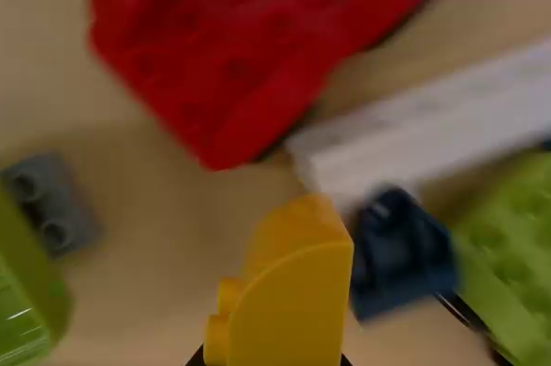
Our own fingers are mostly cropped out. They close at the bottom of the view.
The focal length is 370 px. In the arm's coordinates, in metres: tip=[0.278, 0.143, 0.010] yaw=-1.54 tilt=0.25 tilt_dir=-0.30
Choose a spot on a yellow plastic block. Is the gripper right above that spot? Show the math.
Yellow plastic block: at (274, 334)
Where the gripper would land: (269, 357)
Error right in the picture ≈ 0.000 m
Error up in the picture ≈ 0.020 m
Picture right, in the arm's axes = (cos(yaw), sin(yaw)) = (cos(-1.54), sin(-1.54)) = (0.031, -1.000)
Picture up, in the arm's axes = (-sin(yaw), cos(yaw)) = (1.000, 0.031)
Move = error right × picture right + error up × picture up = 0.000 × (0.031, -1.000) + 0.020 × (1.000, 0.031) = (0.020, 0.001) m
Target = tip + move = (0.278, 0.143) + (0.020, 0.001) = (0.298, 0.144) m
Length of the move = √(0.020² + 0.001²) = 0.02002 m
Lined up (within 0.02 m)? 0.02002 ≥ 0.02, so no
